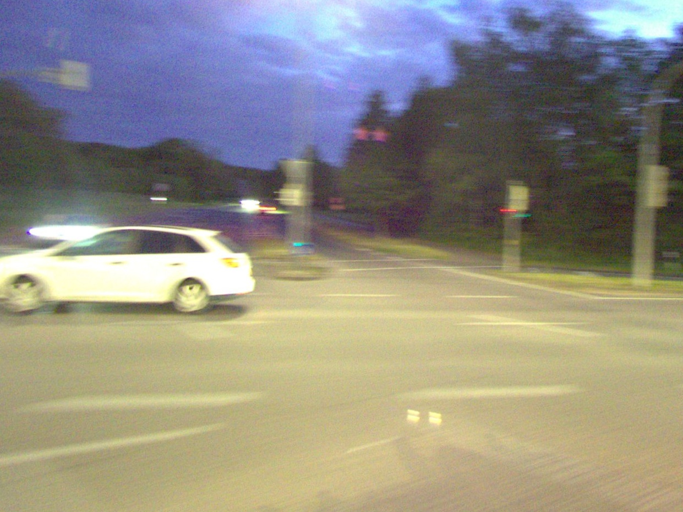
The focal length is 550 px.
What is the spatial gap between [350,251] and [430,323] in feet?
77.0

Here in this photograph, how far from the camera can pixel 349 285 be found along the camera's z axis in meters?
14.6

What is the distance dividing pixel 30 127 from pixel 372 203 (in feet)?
113

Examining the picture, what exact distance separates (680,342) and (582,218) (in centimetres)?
2289

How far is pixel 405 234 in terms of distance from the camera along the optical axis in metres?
45.9

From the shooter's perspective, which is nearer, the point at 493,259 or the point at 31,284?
the point at 31,284

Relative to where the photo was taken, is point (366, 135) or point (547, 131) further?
point (366, 135)

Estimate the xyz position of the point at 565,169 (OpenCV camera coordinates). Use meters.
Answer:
(11.54, -4.29, 27.38)

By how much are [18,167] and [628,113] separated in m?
42.7

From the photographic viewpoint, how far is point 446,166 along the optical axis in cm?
3315

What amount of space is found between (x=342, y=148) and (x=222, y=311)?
29.8 metres

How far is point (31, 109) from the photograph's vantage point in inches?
1947

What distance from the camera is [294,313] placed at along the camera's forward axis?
9.36 meters

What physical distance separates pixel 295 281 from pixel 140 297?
649 centimetres

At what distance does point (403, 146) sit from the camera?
44.5 metres

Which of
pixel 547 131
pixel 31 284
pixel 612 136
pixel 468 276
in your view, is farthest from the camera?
pixel 612 136

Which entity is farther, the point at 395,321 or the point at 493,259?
the point at 493,259

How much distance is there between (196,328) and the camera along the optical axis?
783 cm

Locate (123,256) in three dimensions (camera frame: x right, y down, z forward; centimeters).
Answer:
(-345, 1, 892)

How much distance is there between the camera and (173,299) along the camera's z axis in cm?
905

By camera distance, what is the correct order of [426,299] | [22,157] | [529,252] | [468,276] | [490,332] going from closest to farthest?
[490,332]
[426,299]
[468,276]
[529,252]
[22,157]

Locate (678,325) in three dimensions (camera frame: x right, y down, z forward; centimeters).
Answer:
(575, 114, 902)

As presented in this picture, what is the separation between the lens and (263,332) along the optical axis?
7.74m
